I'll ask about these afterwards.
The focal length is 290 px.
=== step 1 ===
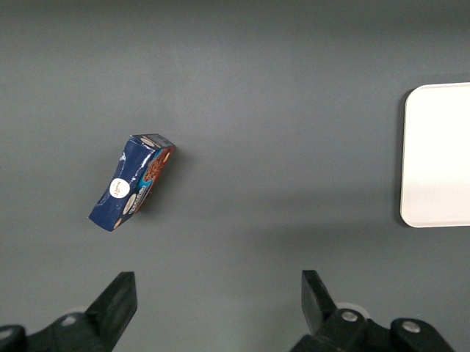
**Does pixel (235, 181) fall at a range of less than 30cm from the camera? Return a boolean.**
False

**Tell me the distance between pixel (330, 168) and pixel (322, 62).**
17.8cm

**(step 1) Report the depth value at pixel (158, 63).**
45.9cm

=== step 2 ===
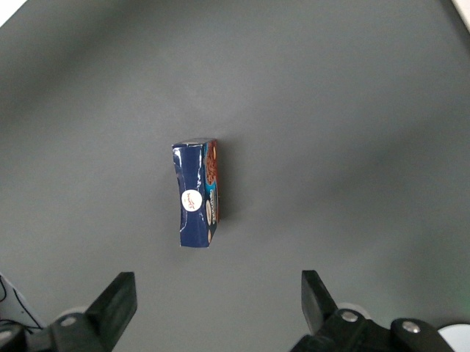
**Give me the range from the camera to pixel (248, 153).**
50.8cm

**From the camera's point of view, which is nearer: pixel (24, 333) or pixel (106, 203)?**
Pixel (24, 333)

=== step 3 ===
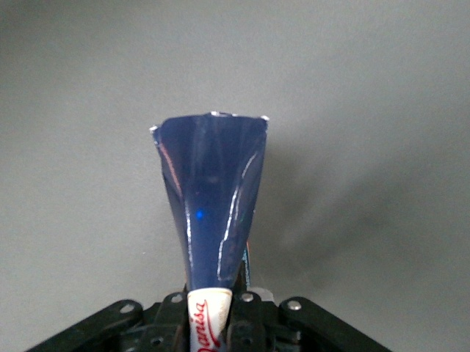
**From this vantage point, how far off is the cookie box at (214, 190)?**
11.8cm

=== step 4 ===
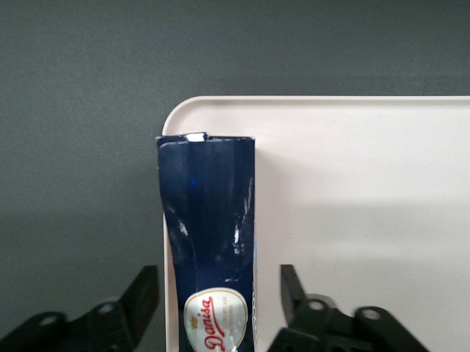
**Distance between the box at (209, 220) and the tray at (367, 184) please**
11.9cm

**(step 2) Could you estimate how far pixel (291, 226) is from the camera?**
53.2cm

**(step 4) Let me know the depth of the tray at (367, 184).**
19.3cm

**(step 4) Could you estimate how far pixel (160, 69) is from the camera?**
20.8cm

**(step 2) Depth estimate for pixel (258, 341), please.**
59.1cm

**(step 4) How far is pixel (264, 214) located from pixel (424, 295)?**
12.6cm

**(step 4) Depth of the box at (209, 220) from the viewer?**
13.1cm

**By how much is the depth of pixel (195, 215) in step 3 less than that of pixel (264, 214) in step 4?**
7.9cm

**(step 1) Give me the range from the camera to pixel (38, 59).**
45.4cm

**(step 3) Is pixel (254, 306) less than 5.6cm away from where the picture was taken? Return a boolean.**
False

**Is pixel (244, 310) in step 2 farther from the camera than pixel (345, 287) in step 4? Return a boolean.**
True

